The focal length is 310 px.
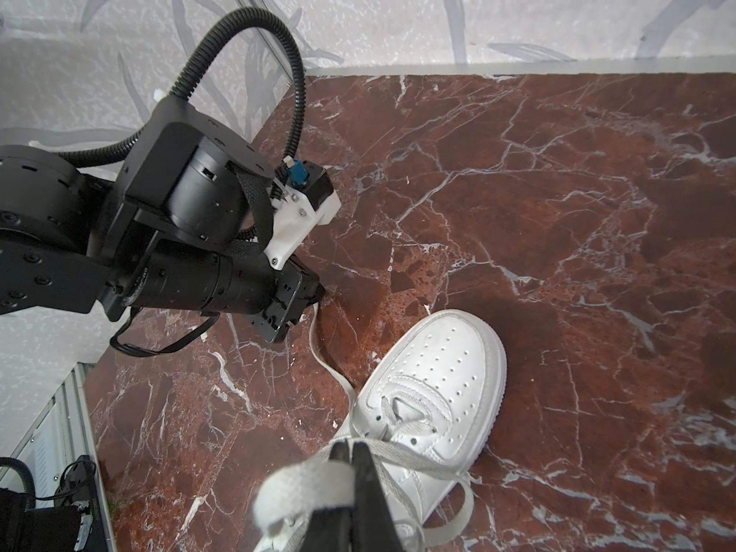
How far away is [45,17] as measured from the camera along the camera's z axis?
1.356ft

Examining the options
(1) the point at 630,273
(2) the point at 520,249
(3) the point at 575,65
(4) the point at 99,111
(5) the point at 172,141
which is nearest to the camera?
(5) the point at 172,141

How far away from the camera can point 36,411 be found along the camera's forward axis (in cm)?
56.1

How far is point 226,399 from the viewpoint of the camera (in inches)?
14.68

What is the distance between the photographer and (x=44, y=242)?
0.460 ft

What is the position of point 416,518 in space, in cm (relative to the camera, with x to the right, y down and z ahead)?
(2.8, 13.7, 18.9)

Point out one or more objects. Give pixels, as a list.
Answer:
- raised lace (298, 482)

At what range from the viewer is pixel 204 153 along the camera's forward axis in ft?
0.538

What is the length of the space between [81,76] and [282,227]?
0.505m

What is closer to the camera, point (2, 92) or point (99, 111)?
point (2, 92)

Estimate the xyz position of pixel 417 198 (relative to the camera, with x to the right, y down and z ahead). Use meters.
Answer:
(0.056, -0.084, 0.368)

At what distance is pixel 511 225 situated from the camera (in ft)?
0.997

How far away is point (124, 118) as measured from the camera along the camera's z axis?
20.14 inches

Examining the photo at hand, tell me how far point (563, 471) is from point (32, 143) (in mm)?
755

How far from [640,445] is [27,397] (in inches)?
35.20

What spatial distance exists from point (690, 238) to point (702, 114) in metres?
0.108

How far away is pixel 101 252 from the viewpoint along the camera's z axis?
0.523 feet

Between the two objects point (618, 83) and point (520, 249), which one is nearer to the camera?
point (520, 249)
